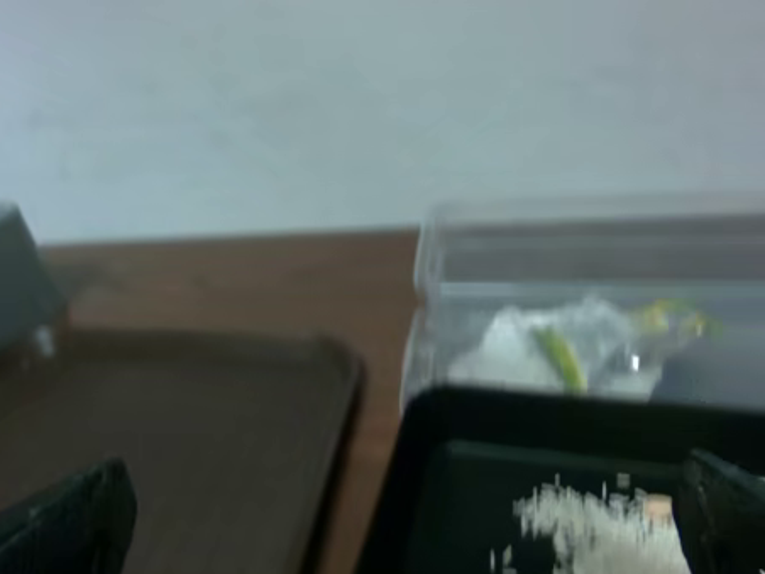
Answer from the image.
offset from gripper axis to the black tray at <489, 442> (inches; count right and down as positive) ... [+2, +5]
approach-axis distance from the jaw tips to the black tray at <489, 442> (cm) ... 19
